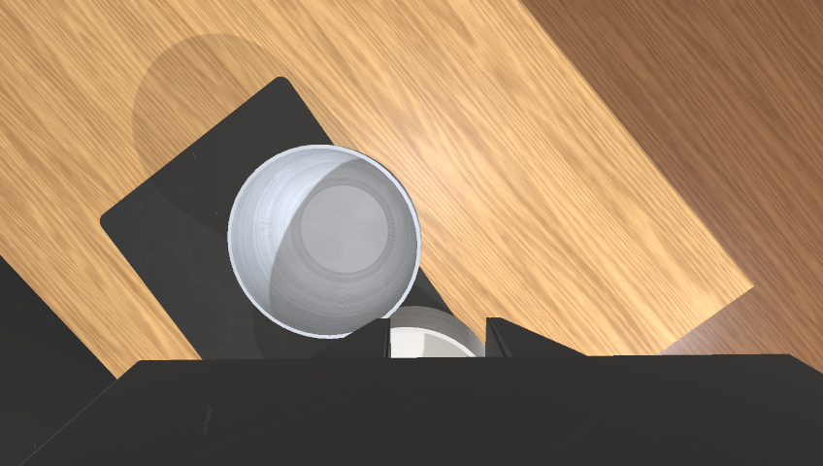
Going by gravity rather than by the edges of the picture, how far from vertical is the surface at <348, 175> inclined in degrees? Roughly 44°
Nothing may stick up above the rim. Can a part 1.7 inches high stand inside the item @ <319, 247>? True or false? True
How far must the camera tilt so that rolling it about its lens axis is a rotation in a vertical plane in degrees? Roughly 79°
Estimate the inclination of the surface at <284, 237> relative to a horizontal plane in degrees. Roughly 48°
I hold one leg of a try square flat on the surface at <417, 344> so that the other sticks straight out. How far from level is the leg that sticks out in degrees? Roughly 90°
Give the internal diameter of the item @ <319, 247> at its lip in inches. Roughly 5.5 inches
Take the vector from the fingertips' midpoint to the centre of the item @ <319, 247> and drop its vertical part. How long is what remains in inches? Roughly 3.8 inches
